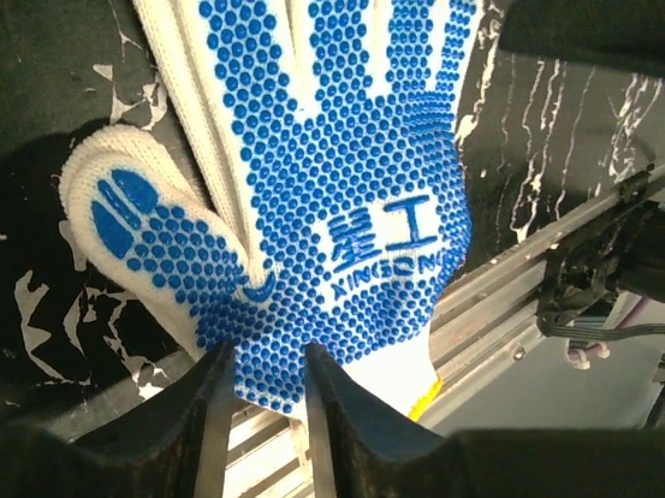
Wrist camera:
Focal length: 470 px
fingertip approach distance the glove at (316, 107) (inches) ... 1.8
the glove at (316, 107) lateral displacement from the gripper axis (inches) ... 0.5 right
